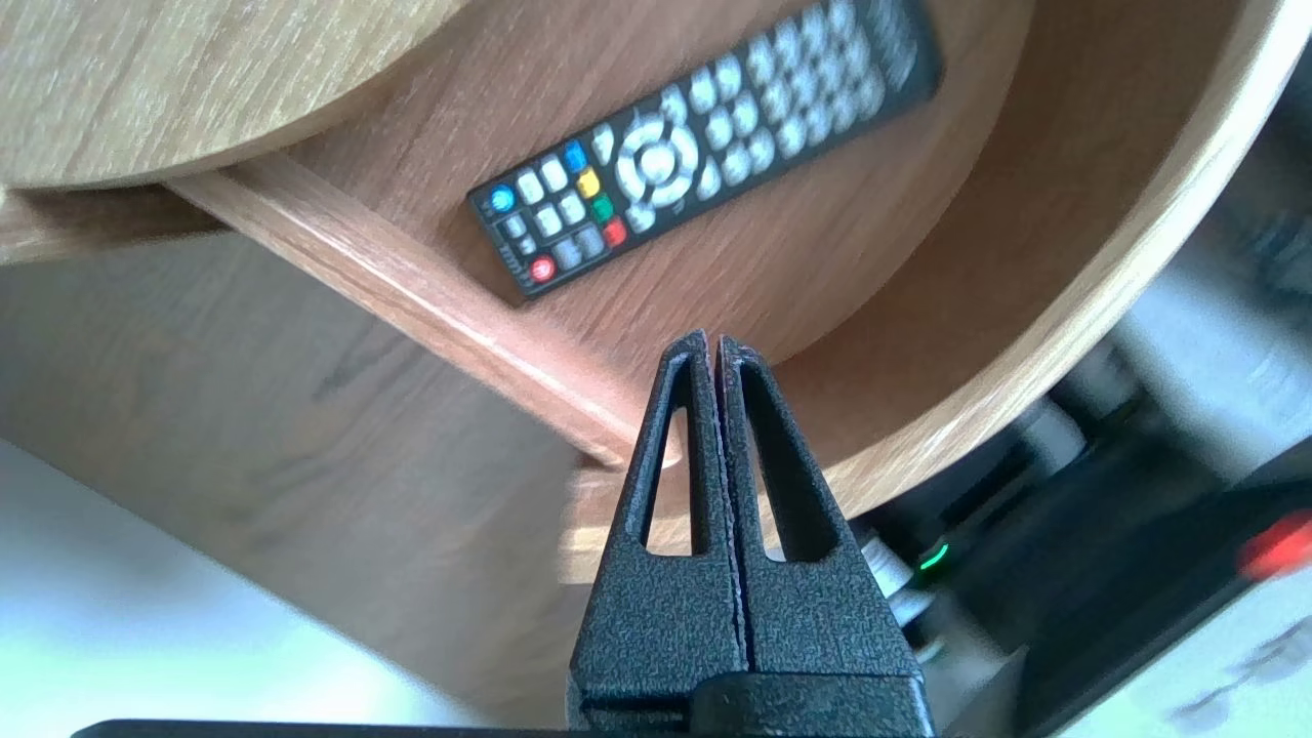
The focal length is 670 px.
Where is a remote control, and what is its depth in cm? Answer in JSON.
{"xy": [835, 70], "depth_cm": 24.5}
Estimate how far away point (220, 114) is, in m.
0.17
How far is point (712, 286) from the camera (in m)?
0.29
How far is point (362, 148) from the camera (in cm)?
26.5
